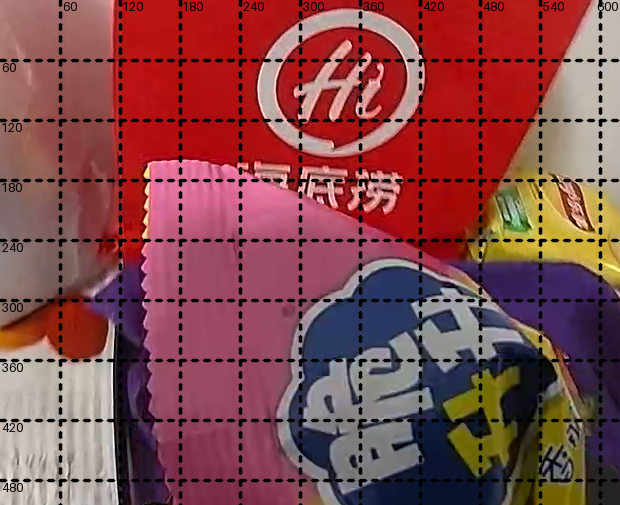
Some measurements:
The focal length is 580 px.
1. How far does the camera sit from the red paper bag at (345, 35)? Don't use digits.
twenty-six centimetres
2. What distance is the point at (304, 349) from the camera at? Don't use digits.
seven centimetres
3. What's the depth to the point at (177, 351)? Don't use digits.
seven centimetres
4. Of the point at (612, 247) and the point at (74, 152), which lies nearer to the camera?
the point at (74, 152)
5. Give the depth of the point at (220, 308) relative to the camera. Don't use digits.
eight centimetres
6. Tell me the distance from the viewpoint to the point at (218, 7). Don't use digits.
twenty-four centimetres
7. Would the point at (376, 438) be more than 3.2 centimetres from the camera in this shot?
yes
